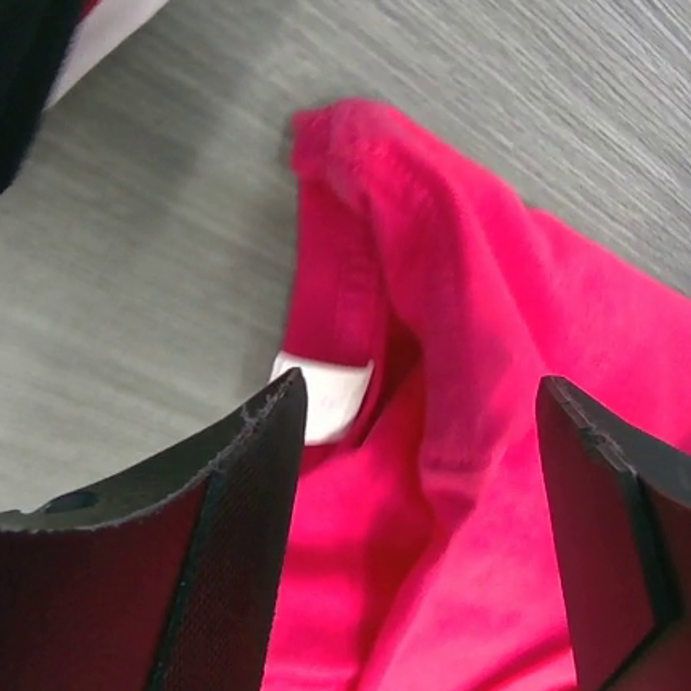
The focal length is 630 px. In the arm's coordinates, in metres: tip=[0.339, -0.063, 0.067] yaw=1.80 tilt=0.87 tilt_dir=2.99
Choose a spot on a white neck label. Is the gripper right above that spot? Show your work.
White neck label: at (337, 387)
Going straight down, the gripper lands at: (374, 366)
Error right in the picture ~ -0.011 m
Error up in the picture ~ -0.005 m
Picture right, in the arm's axes = (cos(yaw), sin(yaw)) = (cos(1.80), sin(1.80)) = (-0.227, 0.974)
Picture up, in the arm's axes = (-sin(yaw), cos(yaw)) = (-0.974, -0.227)
Move = error right * picture right + error up * picture up = -0.011 * (-0.227, 0.974) + (-0.005) * (-0.974, -0.227) = (0.007, -0.010) m
New position = tip + move = (0.339, -0.063) + (0.007, -0.010) = (0.346, -0.073) m
Distance to move = sqrt(0.007**2 + (-0.010)**2) = 0.012 m
Lined up (within 0.02 m)? 0.012 < 0.02, so yes
